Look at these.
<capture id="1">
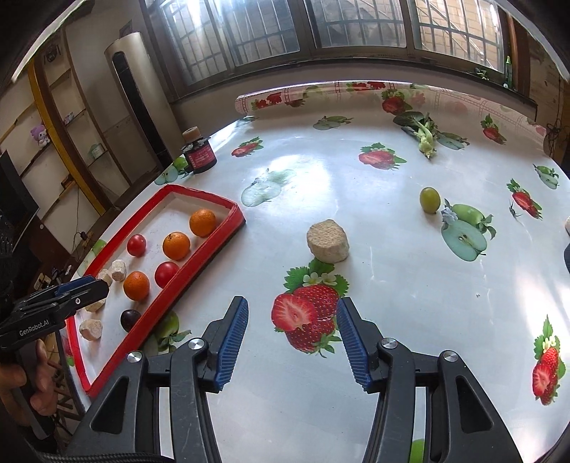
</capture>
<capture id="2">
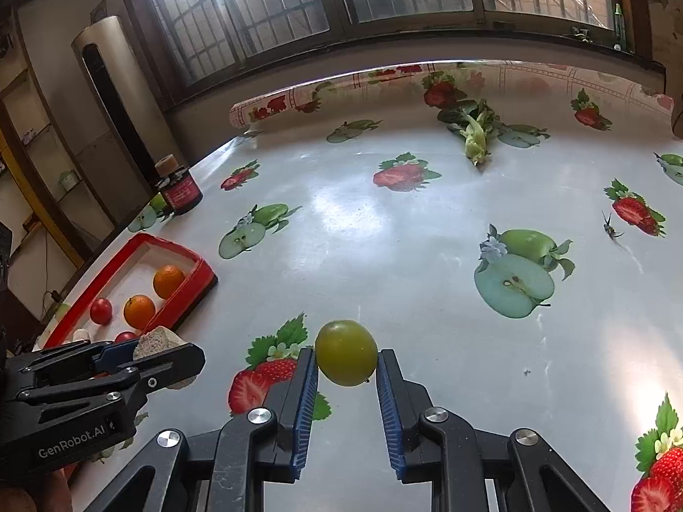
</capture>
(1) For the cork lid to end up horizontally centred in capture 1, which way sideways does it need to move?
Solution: right
